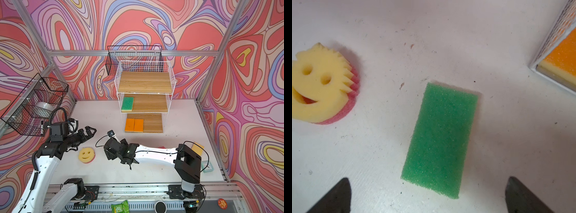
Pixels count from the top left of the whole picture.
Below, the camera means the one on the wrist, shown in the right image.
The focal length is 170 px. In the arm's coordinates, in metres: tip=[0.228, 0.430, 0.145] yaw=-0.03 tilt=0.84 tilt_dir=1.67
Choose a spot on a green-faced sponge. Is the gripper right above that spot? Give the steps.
Green-faced sponge: at (440, 140)
Going straight down, the gripper lands at: (438, 171)
Offset right in the image ≈ 0.003 m
Offset up in the image ≈ 0.032 m
Image right, in the arm's axes = (cos(yaw), sin(yaw)) = (cos(-0.03), sin(-0.03)) = (1.000, -0.030)
Image up, in the arm's axes = (-sin(yaw), cos(yaw)) = (0.030, 1.000)
Move = offset right × image right + offset up × image up = 0.003 × (1.000, -0.030) + 0.032 × (0.030, 1.000) = (0.004, 0.032) m
Goal = tip + move = (0.228, 0.430) + (0.004, 0.032) = (0.232, 0.462) m
Length of the move = √(0.004² + 0.032²) = 0.032 m
Lined up (within 0.02 m)? 0.032 ≥ 0.02, so no
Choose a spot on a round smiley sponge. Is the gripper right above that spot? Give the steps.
Round smiley sponge: at (318, 83)
Going straight down, the gripper lands at: (438, 171)
Offset right in the image ≈ -0.156 m
Offset up in the image ≈ 0.103 m
Image right, in the arm's axes = (cos(yaw), sin(yaw)) = (cos(-0.03), sin(-0.03)) = (1.000, -0.030)
Image up, in the arm's axes = (-sin(yaw), cos(yaw)) = (0.030, 1.000)
Move = offset right × image right + offset up × image up = -0.156 × (1.000, -0.030) + 0.103 × (0.030, 1.000) = (-0.153, 0.108) m
Goal = tip + move = (0.228, 0.430) + (-0.153, 0.108) = (0.075, 0.538) m
Length of the move = √((-0.153)² + 0.108²) = 0.187 m
Lined up (within 0.02 m)? 0.187 ≥ 0.02, so no
